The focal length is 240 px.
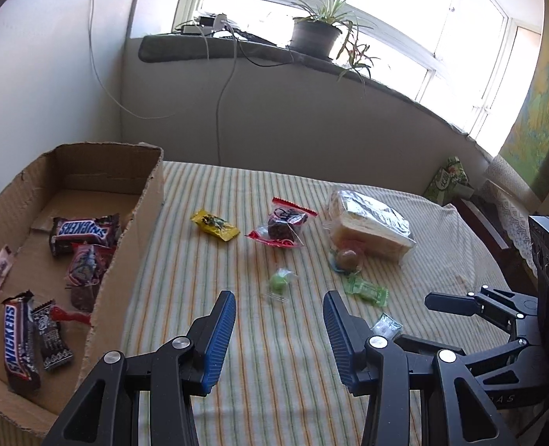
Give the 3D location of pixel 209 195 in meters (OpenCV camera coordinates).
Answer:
(-0.077, -0.033, 0.281)

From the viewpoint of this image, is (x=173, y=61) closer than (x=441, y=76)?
Yes

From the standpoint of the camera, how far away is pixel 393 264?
27.0 centimetres

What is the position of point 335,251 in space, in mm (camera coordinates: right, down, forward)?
(67, 31, 257)

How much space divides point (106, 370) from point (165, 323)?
108mm

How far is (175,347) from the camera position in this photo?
71 millimetres

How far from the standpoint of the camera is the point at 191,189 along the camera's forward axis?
281 millimetres

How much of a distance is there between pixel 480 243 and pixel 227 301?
52.9 centimetres

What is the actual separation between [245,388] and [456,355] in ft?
0.43

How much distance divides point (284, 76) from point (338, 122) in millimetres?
215

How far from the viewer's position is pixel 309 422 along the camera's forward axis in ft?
0.40

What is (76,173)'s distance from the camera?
0.22m

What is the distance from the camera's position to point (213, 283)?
19.5cm

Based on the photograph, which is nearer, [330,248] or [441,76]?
[330,248]

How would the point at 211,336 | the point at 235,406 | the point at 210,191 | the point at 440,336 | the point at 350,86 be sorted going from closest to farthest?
1. the point at 211,336
2. the point at 235,406
3. the point at 440,336
4. the point at 210,191
5. the point at 350,86

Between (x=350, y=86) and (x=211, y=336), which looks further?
(x=350, y=86)

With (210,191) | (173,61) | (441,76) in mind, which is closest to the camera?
(210,191)

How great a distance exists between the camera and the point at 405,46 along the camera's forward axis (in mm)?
1078

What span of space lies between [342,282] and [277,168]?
557 mm

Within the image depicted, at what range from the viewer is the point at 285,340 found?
170mm

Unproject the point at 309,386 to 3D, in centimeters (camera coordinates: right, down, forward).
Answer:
(2.5, 11.7, 14.3)

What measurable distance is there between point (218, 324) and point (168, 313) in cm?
9.8

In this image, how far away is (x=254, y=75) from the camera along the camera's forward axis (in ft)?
1.77
